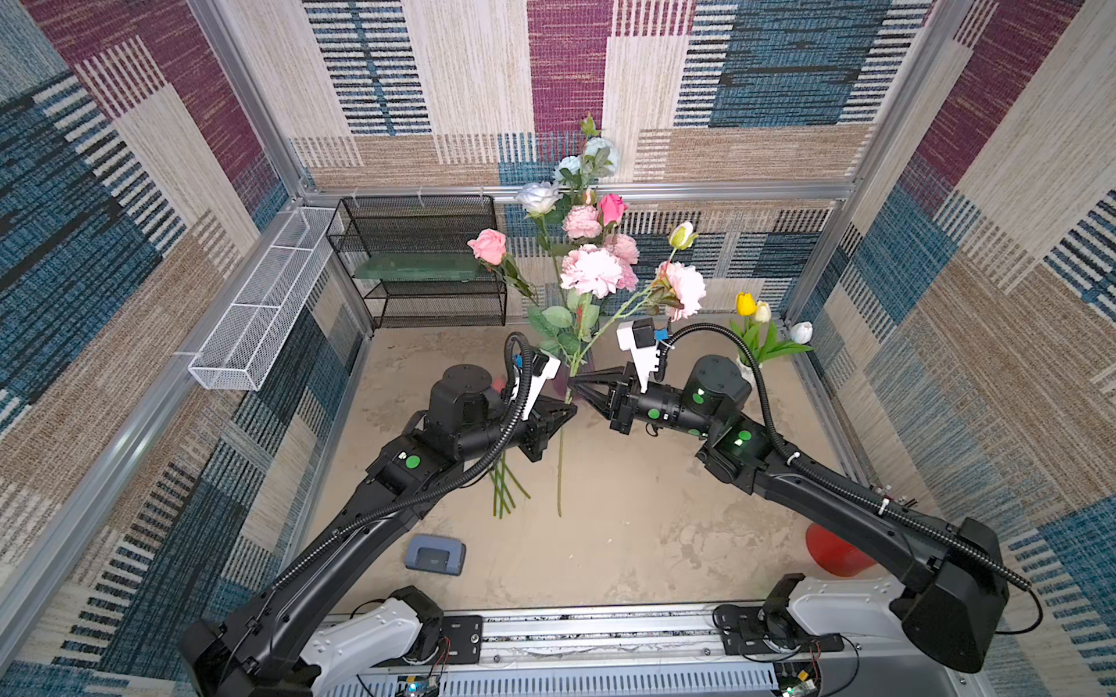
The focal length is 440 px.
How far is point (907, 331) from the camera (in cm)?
85.4
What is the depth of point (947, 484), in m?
0.771
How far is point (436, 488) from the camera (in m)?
0.484
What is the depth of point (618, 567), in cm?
82.7
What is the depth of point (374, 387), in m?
1.099
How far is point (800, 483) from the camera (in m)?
0.499
